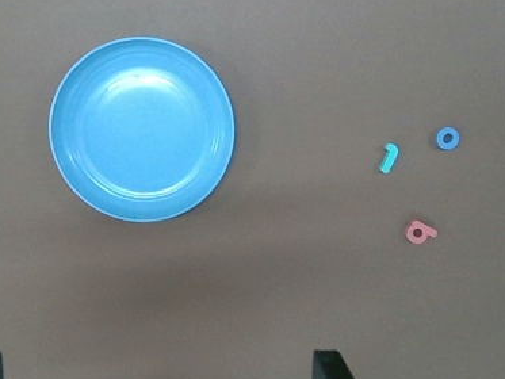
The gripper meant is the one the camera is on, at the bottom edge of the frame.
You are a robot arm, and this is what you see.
[request] What forward advance puts the fingertips level with the blue plate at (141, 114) (meters)? Roughly is fine. Leave out the unit.
[reply] 0.42
[request] need the TCP aimed at the blue plate, camera frame up or down?
[reply] up
[request] Would lining up on the blue plate mean heading right? Answer yes or no.
[reply] No
